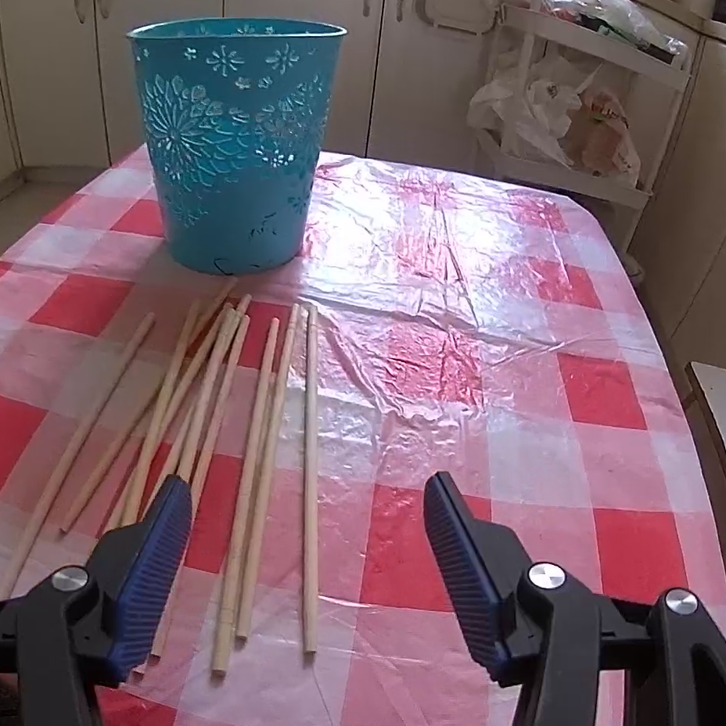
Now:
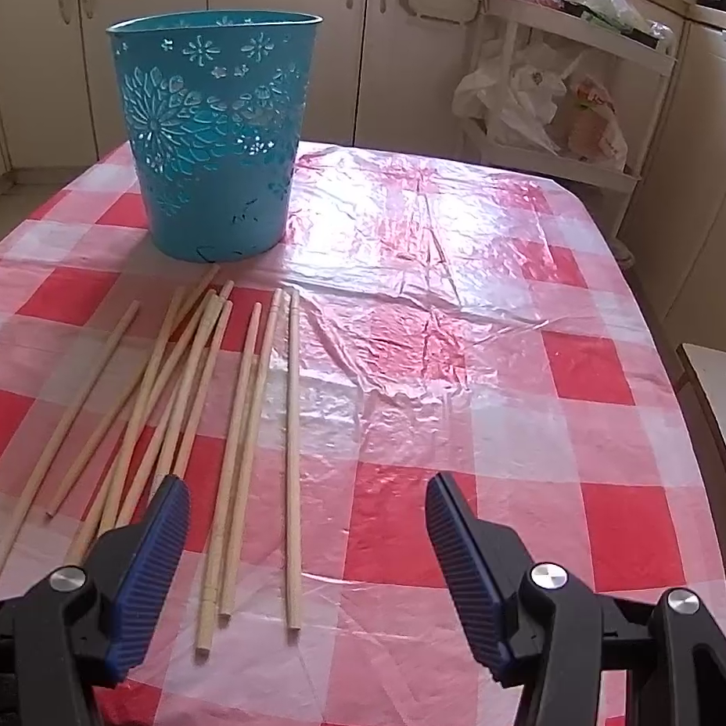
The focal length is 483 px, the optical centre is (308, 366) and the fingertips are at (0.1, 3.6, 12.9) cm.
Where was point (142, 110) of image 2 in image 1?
[162, 119]
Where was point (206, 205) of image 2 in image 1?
[225, 217]
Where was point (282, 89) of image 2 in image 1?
[305, 102]
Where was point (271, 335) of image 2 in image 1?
[288, 352]
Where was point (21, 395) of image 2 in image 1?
[33, 406]
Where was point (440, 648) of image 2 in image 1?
[450, 672]
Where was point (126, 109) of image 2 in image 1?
[145, 117]
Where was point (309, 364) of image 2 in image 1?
[326, 383]
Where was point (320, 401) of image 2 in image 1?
[337, 421]
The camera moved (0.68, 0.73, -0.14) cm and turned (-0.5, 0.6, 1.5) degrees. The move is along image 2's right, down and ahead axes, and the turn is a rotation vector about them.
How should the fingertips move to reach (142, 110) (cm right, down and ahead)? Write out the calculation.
Match in image 1: (162, 119)
Lens distortion: too large to triangulate
Depth ~ 23.7 cm
Right of the camera ~ -9.5 cm
Down from the camera ~ -14.7 cm
From the fingertips = (right, down, depth) - fingertips = (-9.5, -14.7, 23.7) - (0.1, 3.6, 12.9) = (-9.6, -18.3, 10.8) cm
Would the fingertips close on that exact spot? no
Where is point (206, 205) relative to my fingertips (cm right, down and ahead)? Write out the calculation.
Match in image 1: (225, 217)
Lens distortion: too large to triangulate
Depth ~ 28.0 cm
Right of the camera ~ -6.2 cm
Down from the camera ~ -9.9 cm
From the fingertips = (right, down, depth) - fingertips = (-6.2, -9.9, 28.0) - (0.1, 3.6, 12.9) = (-6.3, -13.5, 15.1) cm
Would the fingertips close on that exact spot? no
